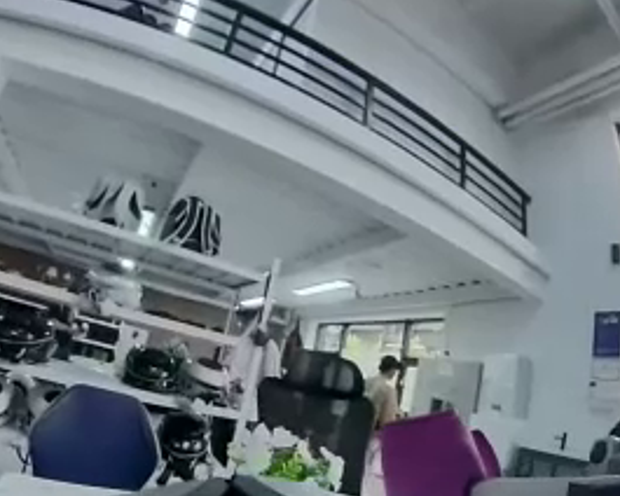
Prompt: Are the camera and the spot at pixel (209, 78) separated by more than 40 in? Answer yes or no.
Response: Yes

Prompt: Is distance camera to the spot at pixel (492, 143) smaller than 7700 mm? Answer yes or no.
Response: Yes

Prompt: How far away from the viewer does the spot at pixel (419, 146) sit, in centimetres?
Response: I'd say 324.6 cm.

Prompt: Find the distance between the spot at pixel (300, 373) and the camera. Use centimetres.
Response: That's 133.9 cm.

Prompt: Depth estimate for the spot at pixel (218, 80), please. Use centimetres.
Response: Looks like 208.0 cm.

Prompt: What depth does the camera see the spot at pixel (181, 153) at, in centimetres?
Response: Roughly 291.2 cm from the viewpoint.

